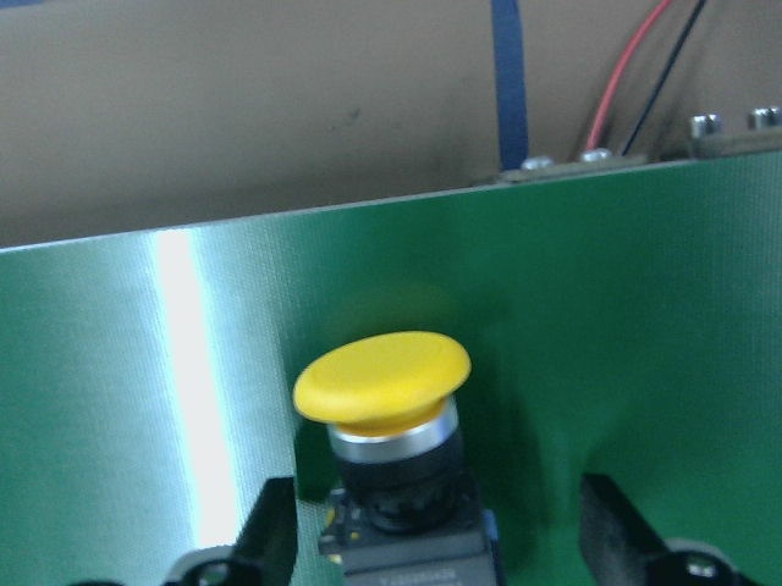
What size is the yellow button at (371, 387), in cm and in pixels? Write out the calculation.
Physical span ~ 4.2 cm
Opposite edges: (295, 406), (470, 363)
Apparent span = sqrt((470 - 295)**2 + (406 - 363)**2) = 180 px
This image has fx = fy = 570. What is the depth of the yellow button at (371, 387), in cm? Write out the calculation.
Distance = focal length * physical span / apparent span = 570 * 4.2 / 180 = 13.3 cm
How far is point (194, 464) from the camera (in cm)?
15.6
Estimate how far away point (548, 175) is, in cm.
14.0
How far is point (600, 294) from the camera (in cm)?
14.2
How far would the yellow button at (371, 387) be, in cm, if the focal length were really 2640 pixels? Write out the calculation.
Distance = focal length * physical span / apparent span = 2640 * 4.2 / 180 = 61.6 cm
